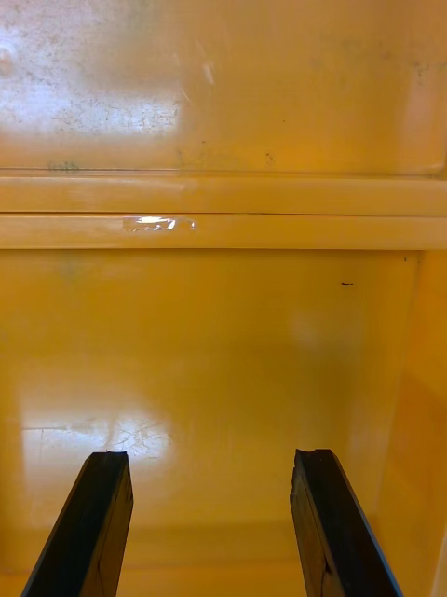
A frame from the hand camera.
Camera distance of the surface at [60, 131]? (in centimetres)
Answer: 20.3 centimetres
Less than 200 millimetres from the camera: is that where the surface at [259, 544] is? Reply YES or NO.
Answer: NO
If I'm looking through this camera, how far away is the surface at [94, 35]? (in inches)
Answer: 7.6 inches
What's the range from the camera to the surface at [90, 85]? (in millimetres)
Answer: 198 millimetres
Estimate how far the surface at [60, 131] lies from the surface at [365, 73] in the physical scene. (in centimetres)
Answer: 17.6 centimetres
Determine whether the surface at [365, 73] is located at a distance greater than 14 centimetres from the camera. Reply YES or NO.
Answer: YES
